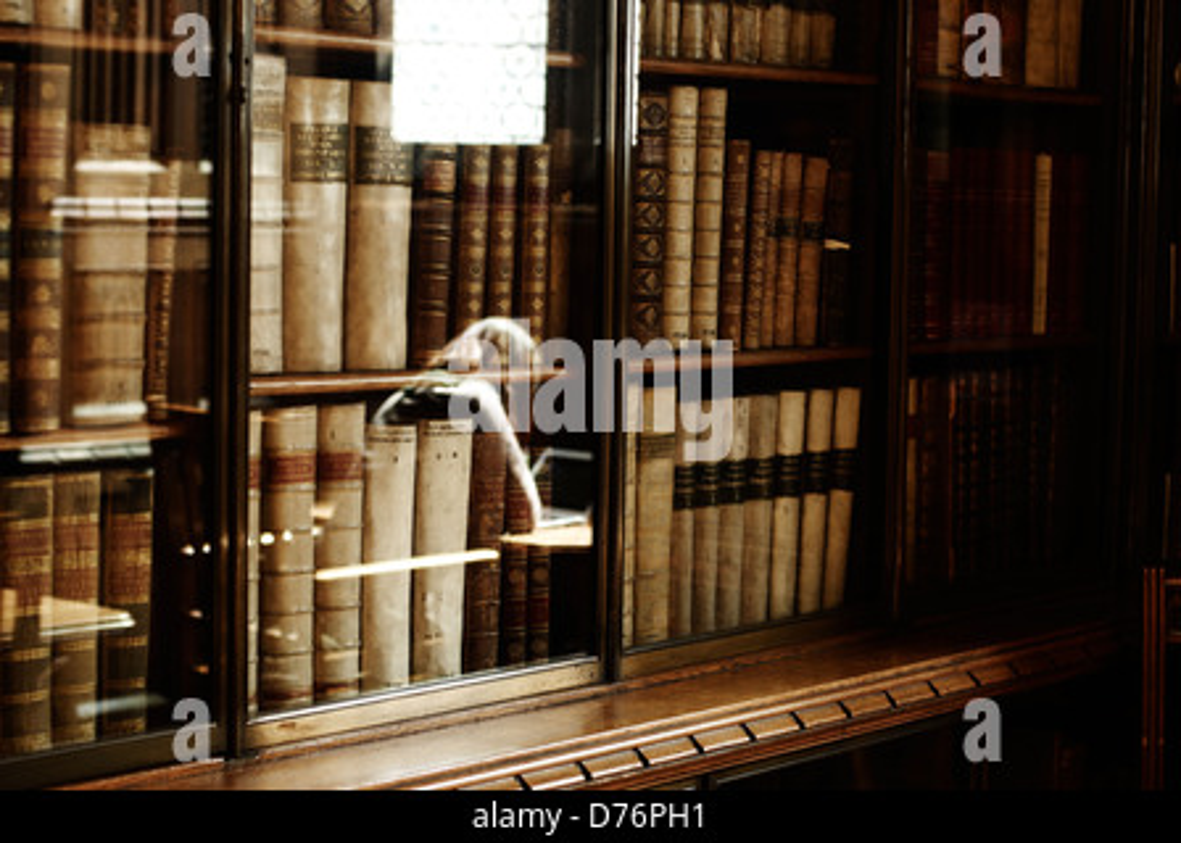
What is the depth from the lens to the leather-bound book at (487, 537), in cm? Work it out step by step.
Edges: (490, 432), (481, 669)
Actual span across the view ~ 32.4 cm
Span in pixels = sqrt((490 - 481)**2 + (669 - 432)**2) = 237 px
Focal length ~ 1480 px
Distance from the camera = focal length * actual span / span in pixels = 1480 * 32.4 / 237 = 202.3 cm
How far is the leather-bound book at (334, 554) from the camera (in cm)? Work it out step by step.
Edges: (342, 406), (336, 698)
Actual span across the view ~ 37.2 cm
Span in pixels = sqrt((342 - 336)**2 + (698 - 406)**2) = 292 px
Distance from the camera = focal length * actual span / span in pixels = 1480 * 37.2 / 292 = 188.5 cm
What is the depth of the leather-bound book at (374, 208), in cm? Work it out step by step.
Edges: (382, 83), (376, 371)
Actual span across the view ~ 36.7 cm
Span in pixels = sqrt((382 - 376)**2 + (371 - 83)**2) = 288 px
Distance from the camera = focal length * actual span / span in pixels = 1480 * 36.7 / 288 = 188.6 cm
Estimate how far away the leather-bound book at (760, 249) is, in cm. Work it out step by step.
Edges: (767, 151), (754, 348)
Actual span across the view ~ 29.8 cm
Span in pixels = sqrt((767 - 754)**2 + (348 - 151)**2) = 197 px
Distance from the camera = focal length * actual span / span in pixels = 1480 * 29.8 / 197 = 223.9 cm
